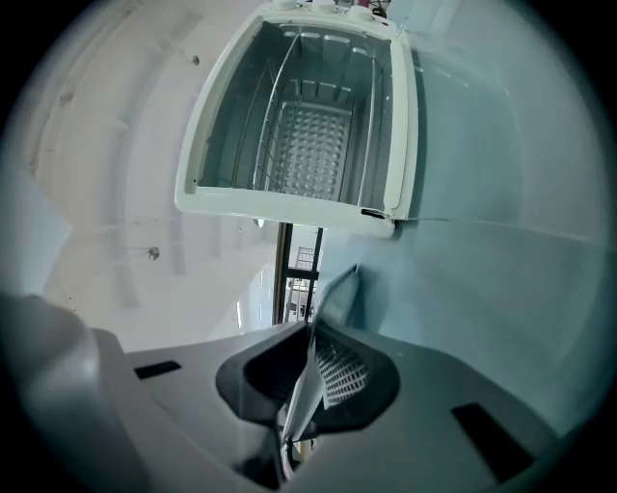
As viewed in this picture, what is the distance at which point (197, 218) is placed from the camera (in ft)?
10.32

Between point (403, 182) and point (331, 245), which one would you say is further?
point (331, 245)

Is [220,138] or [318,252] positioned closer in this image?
[220,138]

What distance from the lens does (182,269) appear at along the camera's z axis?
287.0 centimetres

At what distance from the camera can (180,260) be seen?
279.2cm

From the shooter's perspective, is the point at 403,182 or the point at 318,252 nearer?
the point at 403,182

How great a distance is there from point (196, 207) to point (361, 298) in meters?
0.28

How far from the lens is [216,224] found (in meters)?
3.86

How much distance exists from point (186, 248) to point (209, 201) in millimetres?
4076

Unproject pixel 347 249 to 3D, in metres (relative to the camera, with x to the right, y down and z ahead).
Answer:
(0.098, -0.004, 0.385)

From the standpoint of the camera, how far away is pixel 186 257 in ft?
9.72

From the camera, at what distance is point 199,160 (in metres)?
0.12

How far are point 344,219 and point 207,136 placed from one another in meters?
0.18

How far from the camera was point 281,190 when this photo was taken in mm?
363

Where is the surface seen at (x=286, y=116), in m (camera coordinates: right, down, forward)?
(-0.066, -0.369, 0.313)

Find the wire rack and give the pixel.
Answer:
(310, 116)

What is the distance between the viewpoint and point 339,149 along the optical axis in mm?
344
